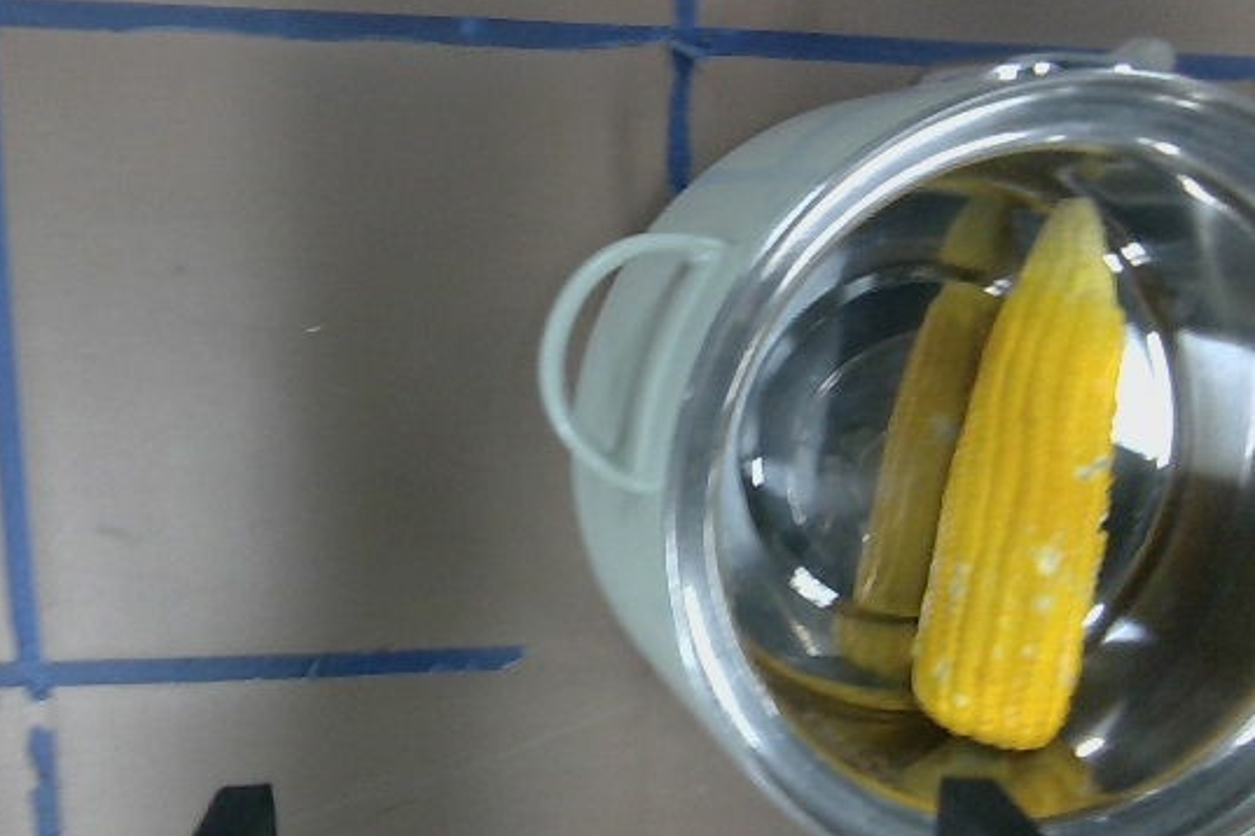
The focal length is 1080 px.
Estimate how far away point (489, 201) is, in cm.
41.9
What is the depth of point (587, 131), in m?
0.418
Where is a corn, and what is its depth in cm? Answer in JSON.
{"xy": [1017, 549], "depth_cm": 35.1}
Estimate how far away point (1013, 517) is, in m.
0.352
